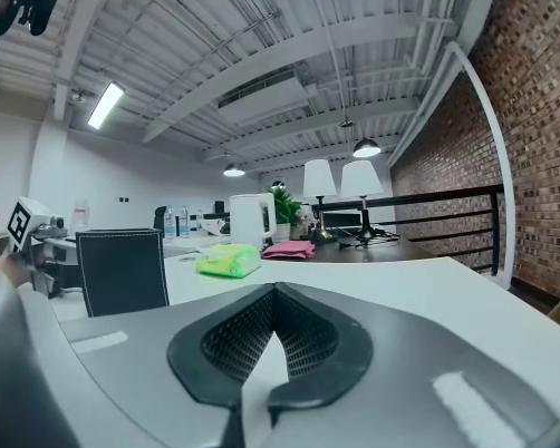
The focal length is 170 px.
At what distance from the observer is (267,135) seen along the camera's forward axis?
3762mm

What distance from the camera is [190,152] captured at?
4.10m

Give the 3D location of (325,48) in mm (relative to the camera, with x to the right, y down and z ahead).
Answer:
(564, -2037, 1327)

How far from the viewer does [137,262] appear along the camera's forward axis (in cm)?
14.3

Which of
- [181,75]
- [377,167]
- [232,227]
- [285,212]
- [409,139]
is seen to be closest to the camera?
[232,227]

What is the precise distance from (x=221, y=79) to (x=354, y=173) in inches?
96.83

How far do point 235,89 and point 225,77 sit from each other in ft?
1.45

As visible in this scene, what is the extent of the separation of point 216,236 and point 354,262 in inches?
44.04

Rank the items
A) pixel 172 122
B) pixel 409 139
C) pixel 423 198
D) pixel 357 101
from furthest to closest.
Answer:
pixel 409 139 > pixel 357 101 > pixel 172 122 > pixel 423 198

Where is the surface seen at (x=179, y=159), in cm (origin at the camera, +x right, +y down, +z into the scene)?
(-269.1, -165.3, 383.5)

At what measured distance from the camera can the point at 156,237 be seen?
6.21 inches

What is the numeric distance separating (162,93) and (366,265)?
139.66 inches

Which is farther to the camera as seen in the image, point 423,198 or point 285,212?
point 423,198

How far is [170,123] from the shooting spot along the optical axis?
2496mm

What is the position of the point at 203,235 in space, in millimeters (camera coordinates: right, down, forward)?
(-617, 105, 1298)

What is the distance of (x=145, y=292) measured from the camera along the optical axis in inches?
5.86

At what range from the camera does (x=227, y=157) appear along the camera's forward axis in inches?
201.74

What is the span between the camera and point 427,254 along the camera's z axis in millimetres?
370

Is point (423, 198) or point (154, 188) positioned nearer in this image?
point (423, 198)

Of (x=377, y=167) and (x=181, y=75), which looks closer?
(x=181, y=75)

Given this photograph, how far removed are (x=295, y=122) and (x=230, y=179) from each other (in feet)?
9.55

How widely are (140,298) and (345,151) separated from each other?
5568 mm

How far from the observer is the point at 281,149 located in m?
4.88
